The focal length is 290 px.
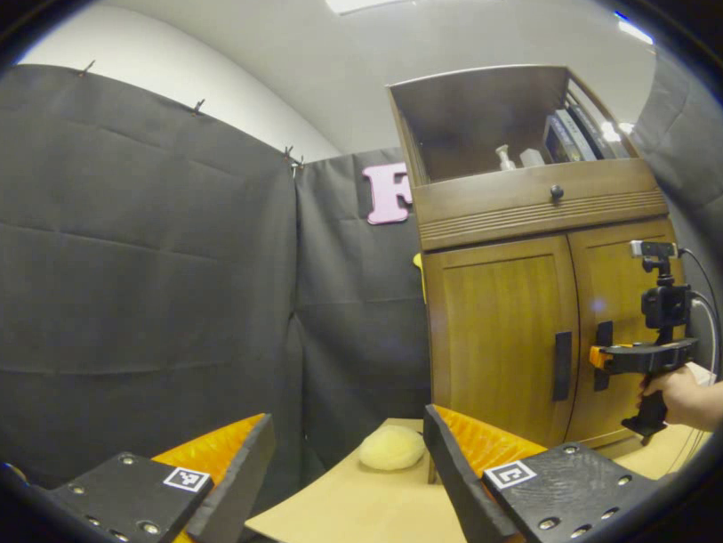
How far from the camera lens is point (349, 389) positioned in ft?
3.240

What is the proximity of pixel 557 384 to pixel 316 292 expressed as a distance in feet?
2.832

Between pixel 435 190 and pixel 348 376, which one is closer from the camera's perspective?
pixel 435 190

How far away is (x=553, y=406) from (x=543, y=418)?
30mm

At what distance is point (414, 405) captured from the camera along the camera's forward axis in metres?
0.893

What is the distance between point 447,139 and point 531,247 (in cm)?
52.2

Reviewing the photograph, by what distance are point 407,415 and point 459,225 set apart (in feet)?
2.701

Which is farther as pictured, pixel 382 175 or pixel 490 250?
pixel 382 175

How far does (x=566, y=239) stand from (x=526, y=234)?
0.067m

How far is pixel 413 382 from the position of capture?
0.904 metres

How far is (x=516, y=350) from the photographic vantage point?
36.6cm

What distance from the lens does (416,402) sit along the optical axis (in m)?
0.891

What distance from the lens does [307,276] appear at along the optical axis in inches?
41.78

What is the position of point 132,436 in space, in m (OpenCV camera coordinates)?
(-0.589, 0.497, 0.436)

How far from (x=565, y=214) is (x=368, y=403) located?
0.939 metres

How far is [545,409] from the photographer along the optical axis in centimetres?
34.6

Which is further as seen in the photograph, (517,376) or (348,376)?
(348,376)

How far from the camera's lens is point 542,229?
359 mm

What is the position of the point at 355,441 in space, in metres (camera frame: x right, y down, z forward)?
(-0.013, 0.786, 0.968)

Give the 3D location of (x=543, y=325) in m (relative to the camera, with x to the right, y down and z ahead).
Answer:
(0.272, 0.089, 0.354)

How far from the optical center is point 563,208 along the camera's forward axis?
343 mm
